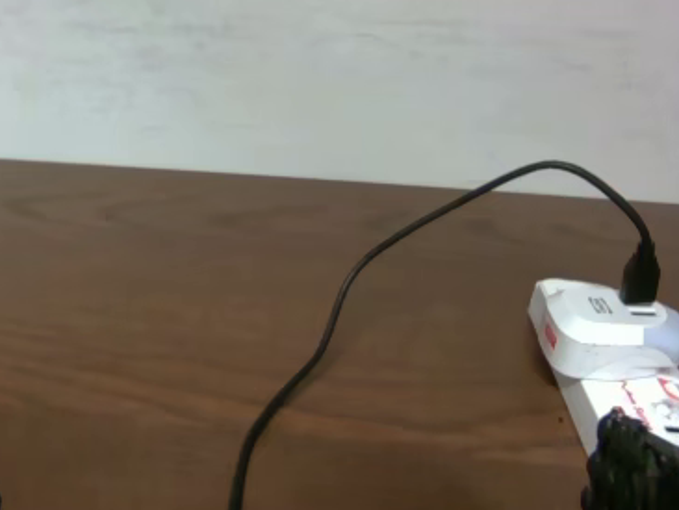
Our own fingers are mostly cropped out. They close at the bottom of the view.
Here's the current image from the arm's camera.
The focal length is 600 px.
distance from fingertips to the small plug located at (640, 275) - 12 inches
